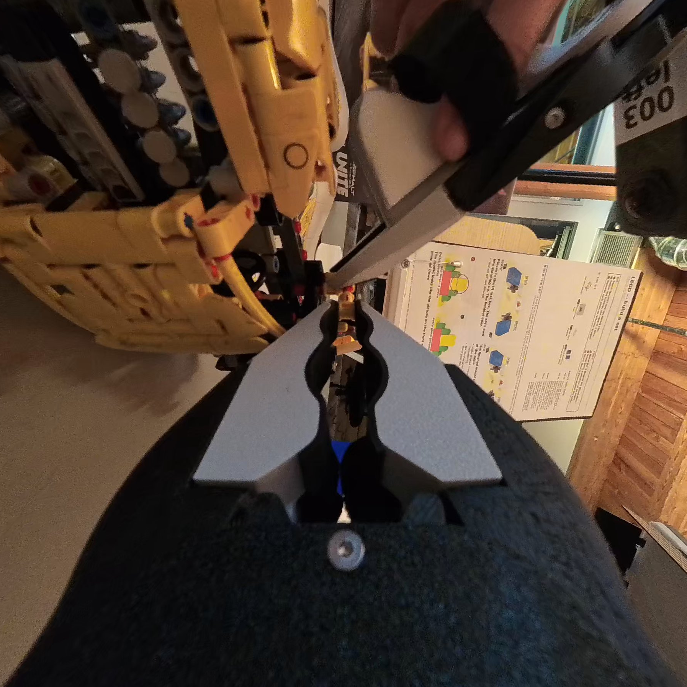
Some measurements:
Question: Depth to the surface at x=507, y=482, please.
Answer: 2.5 in

Question: Depth to the surface at x=643, y=527, please.
Answer: 20.5 in

Question: Depth to the surface at x=107, y=483, please.
Answer: 7.1 in

Question: Depth to the surface at x=352, y=278, please.
Answer: 5.7 in

